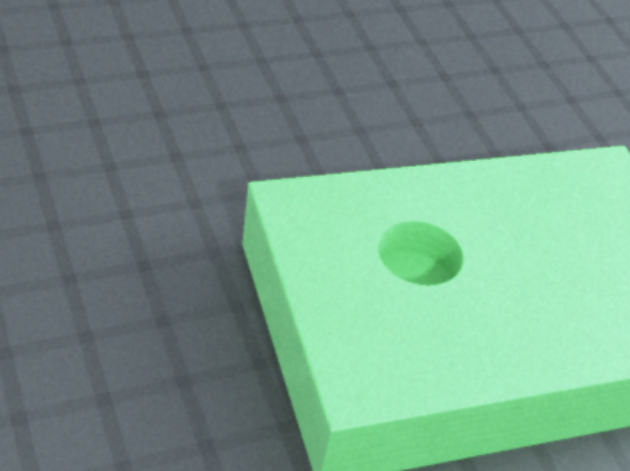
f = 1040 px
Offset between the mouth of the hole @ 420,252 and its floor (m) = 0.016
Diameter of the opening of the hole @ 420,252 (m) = 0.029
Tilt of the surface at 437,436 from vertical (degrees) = 0
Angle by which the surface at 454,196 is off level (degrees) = 0
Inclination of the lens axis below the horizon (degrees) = 46
